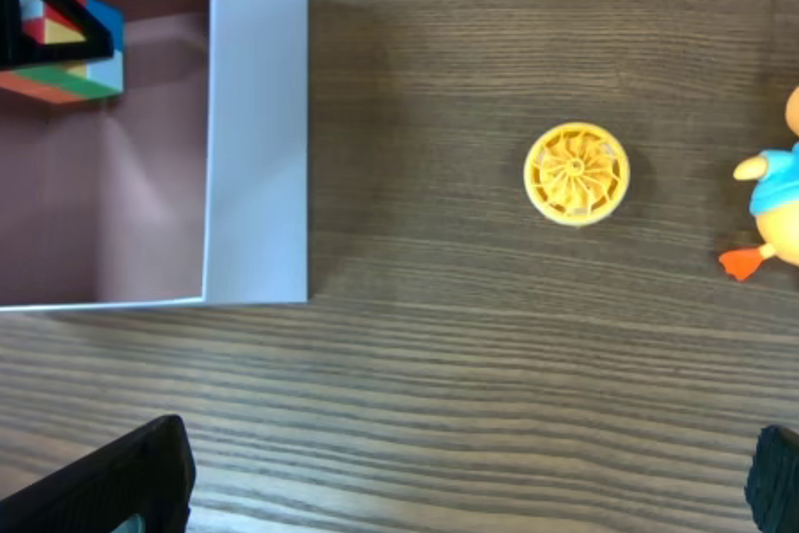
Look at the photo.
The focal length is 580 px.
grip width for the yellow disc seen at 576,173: 50 mm
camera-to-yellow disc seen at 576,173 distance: 283 mm
